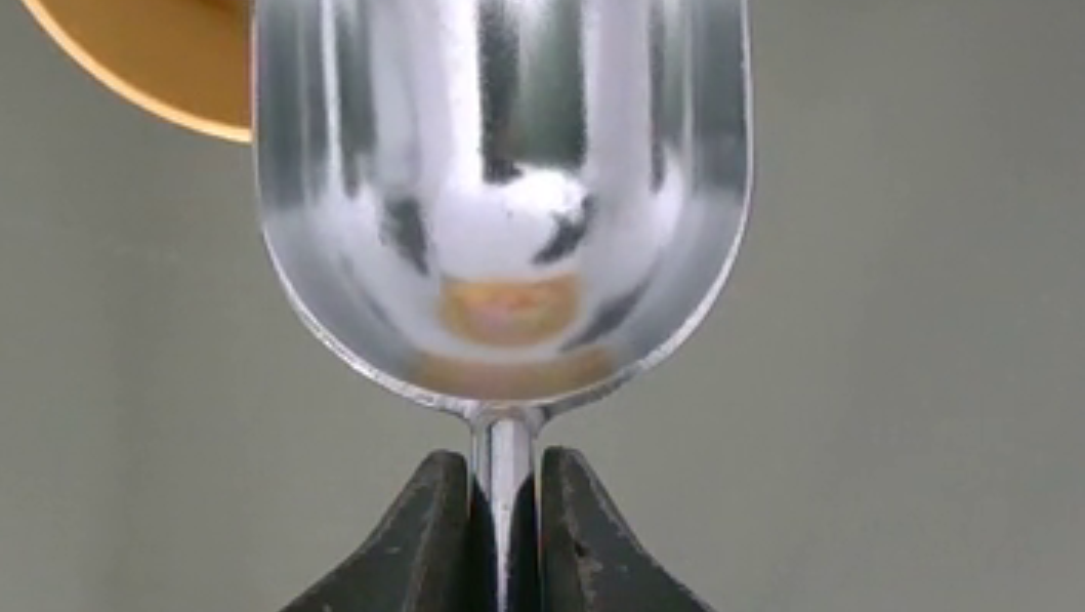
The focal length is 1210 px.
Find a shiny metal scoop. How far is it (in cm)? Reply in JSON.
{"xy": [499, 50], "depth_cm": 11.0}
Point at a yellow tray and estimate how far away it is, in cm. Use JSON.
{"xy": [164, 47], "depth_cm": 19.2}
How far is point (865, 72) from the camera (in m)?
0.224
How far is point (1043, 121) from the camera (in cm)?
22.8
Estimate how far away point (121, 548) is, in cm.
32.1
